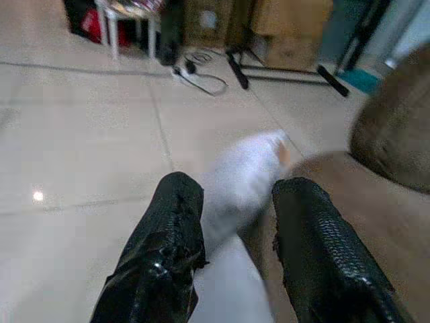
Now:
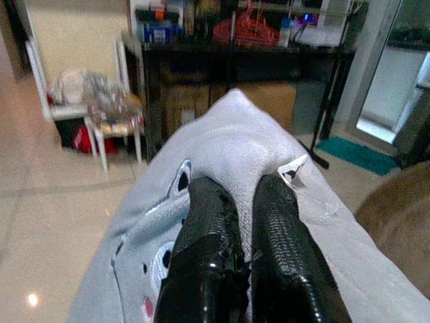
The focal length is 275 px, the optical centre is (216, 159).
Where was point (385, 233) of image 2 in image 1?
[421, 87]
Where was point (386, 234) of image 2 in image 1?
[421, 89]
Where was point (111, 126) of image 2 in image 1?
[124, 6]
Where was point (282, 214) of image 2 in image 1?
on the gripper
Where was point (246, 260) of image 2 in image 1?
on the gripper
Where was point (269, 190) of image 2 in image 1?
on the gripper
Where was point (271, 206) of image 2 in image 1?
on the gripper
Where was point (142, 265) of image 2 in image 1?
out of view
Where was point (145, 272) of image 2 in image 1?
out of view
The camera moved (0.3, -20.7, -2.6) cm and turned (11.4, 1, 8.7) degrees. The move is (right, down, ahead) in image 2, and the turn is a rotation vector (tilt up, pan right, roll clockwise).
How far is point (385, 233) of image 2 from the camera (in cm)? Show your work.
Match in image 1: (421, 87)
Lens distortion: small
Without the rotation = (421, 87) rotated by (-11.4, -1, -8.7) degrees = (397, 116)
Disparity in y = 116 − 233 = -117 px
Pixels from centre = 116 − 159 = -43 px
Depth = (focal length × move down − pixels from centre × move ahead) / disparity = (275 × (-20.7) − (-43) × (-2.6)) / (-117) = (-5692.5 − 111.8) / (-117) = -5804.3 / (-117) = 49.6 cm
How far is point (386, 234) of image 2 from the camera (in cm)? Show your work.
Match in image 1: (421, 89)
Lens distortion: small
Without the rotation = (421, 89) rotated by (-11.4, -1, -8.7) degrees = (398, 117)
Disparity in y = 117 − 234 = -117 px
Pixels from centre = 117 − 159 = -42 px
Depth = (focal length × move down − pixels from centre × move ahead) / disparity = (275 × (-20.7) − (-42) × (-2.6)) / (-117) = (-5692.5 − 109.2) / (-117) = -5801.7 / (-117) = 49.6 cm
